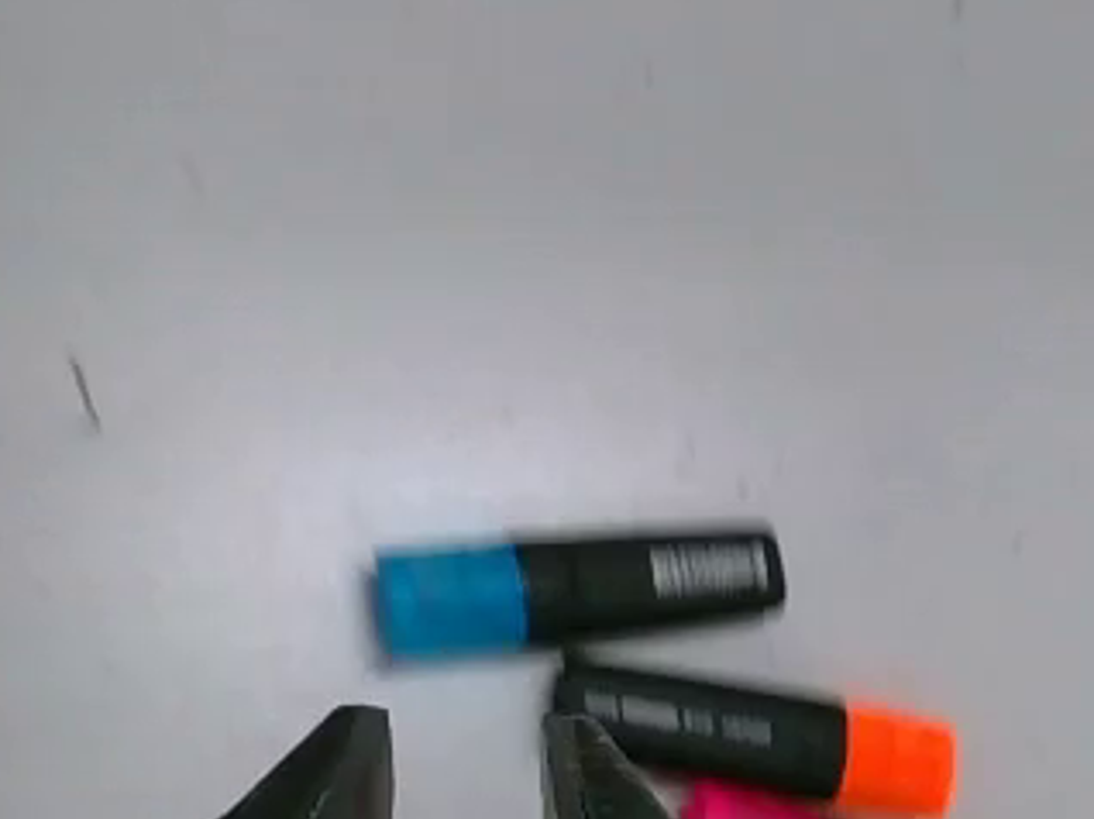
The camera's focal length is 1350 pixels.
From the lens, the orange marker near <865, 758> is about 33.5 centimetres away.
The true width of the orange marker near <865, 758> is 2.3 centimetres.
